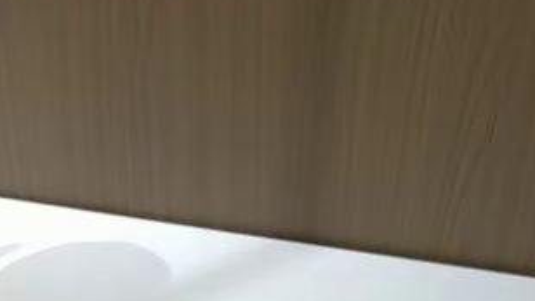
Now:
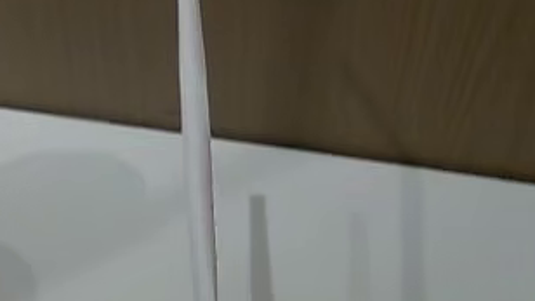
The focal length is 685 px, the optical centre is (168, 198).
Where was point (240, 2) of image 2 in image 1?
[253, 114]
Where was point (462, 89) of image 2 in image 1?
[454, 190]
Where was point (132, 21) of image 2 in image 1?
[159, 130]
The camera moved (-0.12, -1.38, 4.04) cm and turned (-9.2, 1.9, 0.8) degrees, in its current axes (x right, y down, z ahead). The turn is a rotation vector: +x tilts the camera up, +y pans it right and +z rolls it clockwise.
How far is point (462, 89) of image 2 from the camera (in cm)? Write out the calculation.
Match in image 1: (454, 190)
Lens distortion: small
Corrected for the turn = (454, 190) rotated by (9.2, -1.9, -0.8) degrees = (431, 76)
Parallax in x = 431 - 462 = -31 px
Pixels from centre = 431 - 168 = 263 px
Depth = (focal length * move right - pixels from centre * move ahead) / parallax = (685 * (-0.12) - 263 * 4.04) / (-31) = (-82.2 - 1062.52) / (-31) = -1144.72 / (-31) = 36.9 cm
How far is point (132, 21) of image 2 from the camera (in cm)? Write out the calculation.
Match in image 1: (159, 130)
Lens distortion: small
Corrected for the turn = (159, 130) rotated by (9.2, -1.9, -0.8) degrees = (134, 16)
Parallax in y = 16 - 21 = -5 px, too small to triangulate
Depth by eye ≈ 38.8 cm
